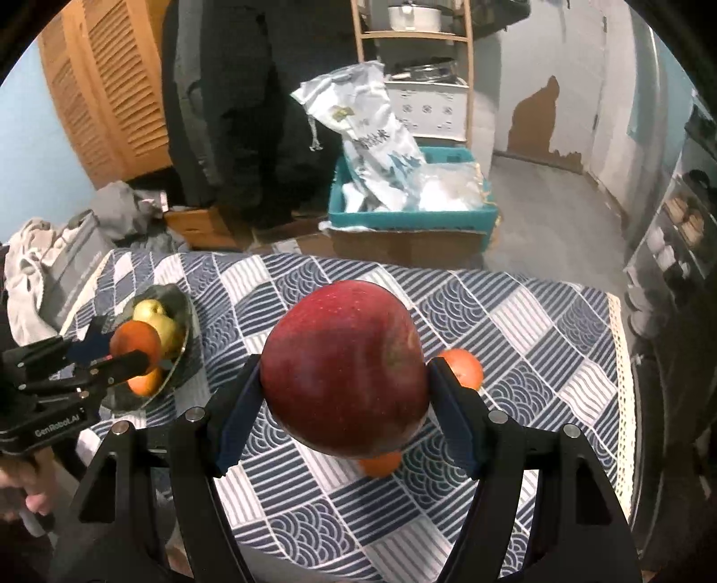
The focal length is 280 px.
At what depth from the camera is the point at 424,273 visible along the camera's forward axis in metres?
0.370

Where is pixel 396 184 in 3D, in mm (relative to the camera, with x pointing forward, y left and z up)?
(561, -108, 229)

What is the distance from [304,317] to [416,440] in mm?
250

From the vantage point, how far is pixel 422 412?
0.325 feet

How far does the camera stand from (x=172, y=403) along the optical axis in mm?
313

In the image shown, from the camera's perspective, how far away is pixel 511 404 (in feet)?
0.885

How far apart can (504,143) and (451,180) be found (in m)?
1.208

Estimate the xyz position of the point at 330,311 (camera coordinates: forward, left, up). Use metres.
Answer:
(0.098, 0.006, -0.008)

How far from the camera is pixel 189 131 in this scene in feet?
1.737

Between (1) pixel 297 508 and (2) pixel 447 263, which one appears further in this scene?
(2) pixel 447 263

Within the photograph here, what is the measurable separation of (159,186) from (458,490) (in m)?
1.316

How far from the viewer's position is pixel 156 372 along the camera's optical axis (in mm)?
317

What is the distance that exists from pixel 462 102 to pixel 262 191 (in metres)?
0.574

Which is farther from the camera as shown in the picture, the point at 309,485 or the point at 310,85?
the point at 310,85

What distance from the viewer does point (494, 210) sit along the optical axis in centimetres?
48.0

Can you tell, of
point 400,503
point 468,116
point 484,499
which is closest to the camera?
point 484,499

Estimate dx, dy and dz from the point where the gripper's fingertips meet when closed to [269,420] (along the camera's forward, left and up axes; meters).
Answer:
(0.166, 0.094, -0.119)

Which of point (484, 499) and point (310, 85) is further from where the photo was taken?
point (310, 85)

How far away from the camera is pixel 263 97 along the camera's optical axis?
1.572 feet

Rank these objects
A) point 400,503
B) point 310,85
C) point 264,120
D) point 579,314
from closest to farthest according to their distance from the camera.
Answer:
point 400,503 < point 579,314 < point 310,85 < point 264,120

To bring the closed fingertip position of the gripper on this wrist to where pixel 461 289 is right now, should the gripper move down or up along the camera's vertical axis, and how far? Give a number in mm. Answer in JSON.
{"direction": "up", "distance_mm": 38}

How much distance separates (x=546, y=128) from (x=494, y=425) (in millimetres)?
1776

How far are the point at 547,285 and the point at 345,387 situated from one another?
383 mm

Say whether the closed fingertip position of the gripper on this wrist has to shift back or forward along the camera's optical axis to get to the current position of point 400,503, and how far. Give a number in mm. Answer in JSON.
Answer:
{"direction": "forward", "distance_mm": 91}

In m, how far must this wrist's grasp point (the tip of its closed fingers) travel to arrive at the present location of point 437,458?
0.216

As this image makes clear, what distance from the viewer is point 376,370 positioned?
3.57 inches

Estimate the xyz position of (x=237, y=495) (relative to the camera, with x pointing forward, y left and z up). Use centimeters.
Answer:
(22.9, 12.2, -23.0)
